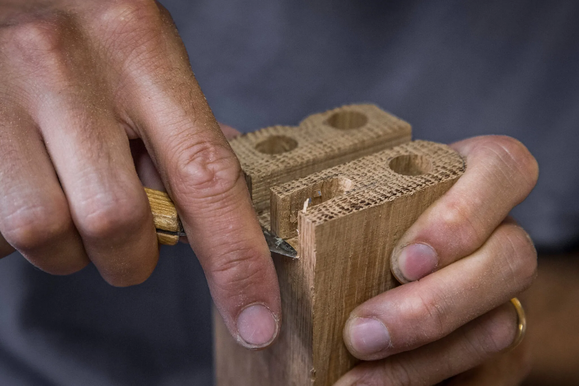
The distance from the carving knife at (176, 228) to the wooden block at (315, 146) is 5.0 centimeters.
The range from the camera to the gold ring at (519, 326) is 24.6 centimeters.
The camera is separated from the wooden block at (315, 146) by 22.9 centimeters.
